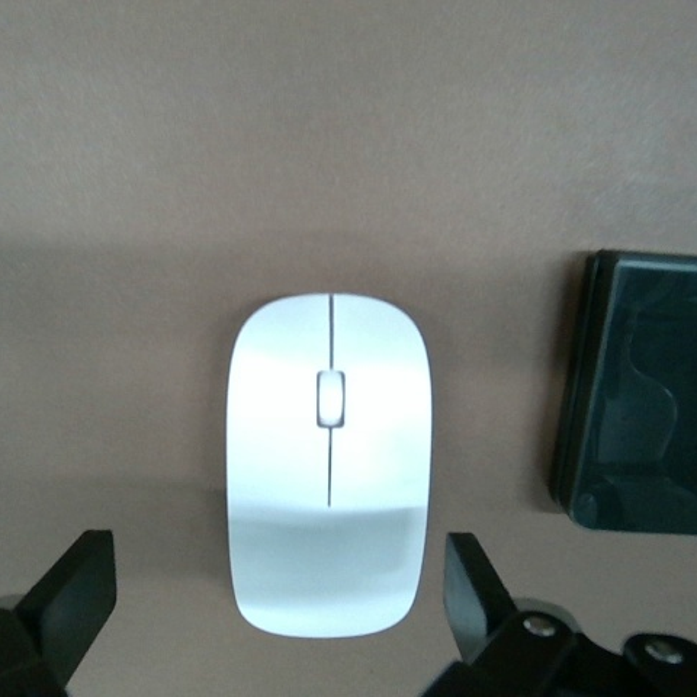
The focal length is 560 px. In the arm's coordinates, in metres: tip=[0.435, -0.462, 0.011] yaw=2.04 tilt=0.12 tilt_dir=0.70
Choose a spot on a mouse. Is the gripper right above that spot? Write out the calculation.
Mouse: pixel (328, 385)
Going straight down, the gripper lands at: (280, 567)
Offset right in the picture ≈ 0.015 m
Offset up in the picture ≈ 0.056 m
Picture right, in the arm's axes = (cos(yaw), sin(yaw)) = (cos(2.04), sin(2.04)) = (-0.452, 0.892)
Picture up, in the arm's axes = (-sin(yaw), cos(yaw)) = (-0.892, -0.452)
Move = offset right * picture right + offset up * picture up = 0.015 * (-0.452, 0.892) + 0.056 * (-0.892, -0.452) = (-0.057, -0.012) m
Goal = tip + move = (0.435, -0.462) + (-0.057, -0.012) = (0.378, -0.474) m
Length of the move = sqrt((-0.057)^2 + (-0.012)^2) = 0.058 m
Lined up (within 0.02 m)? 0.058 >= 0.02, so no
